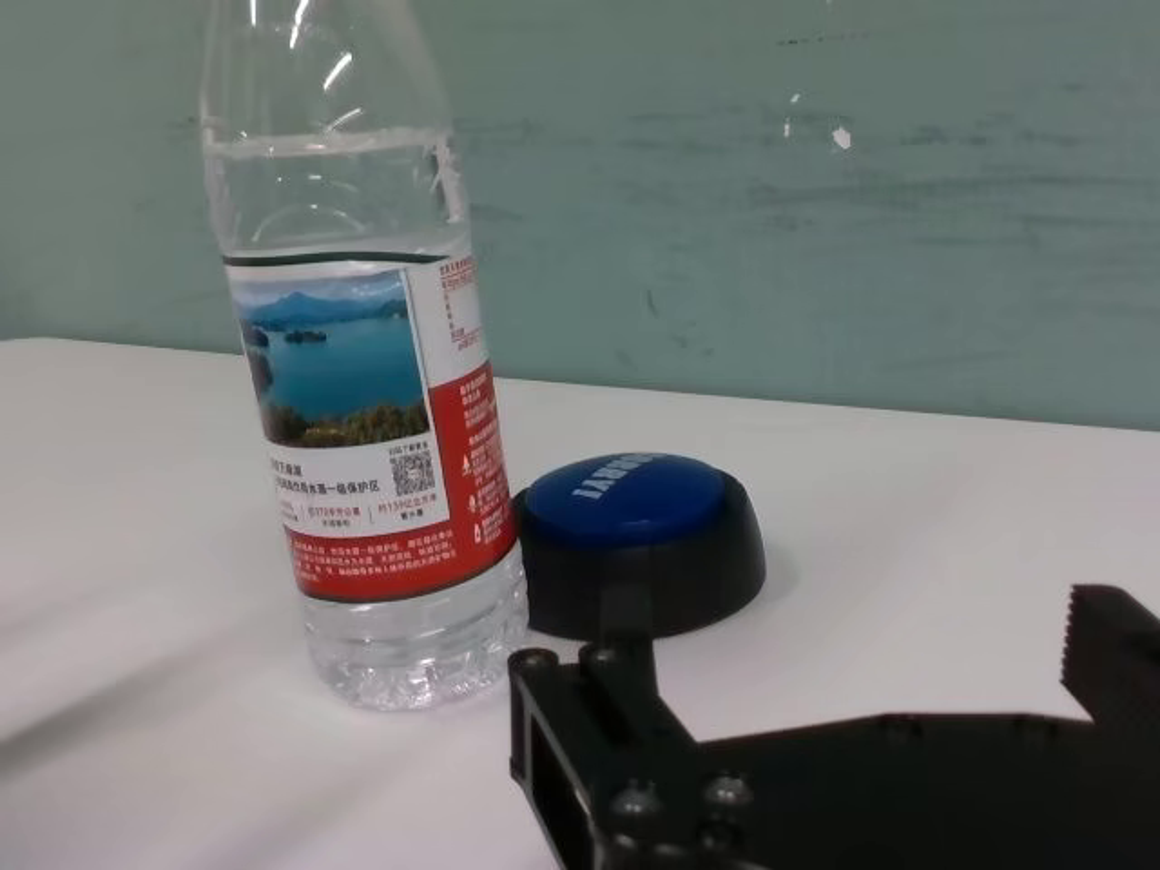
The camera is 6.3 inches above the work surface.
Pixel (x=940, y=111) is 5.3 inches above the work surface.
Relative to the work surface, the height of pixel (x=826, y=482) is 0.0 inches.
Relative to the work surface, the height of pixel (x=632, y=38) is 7.0 inches.
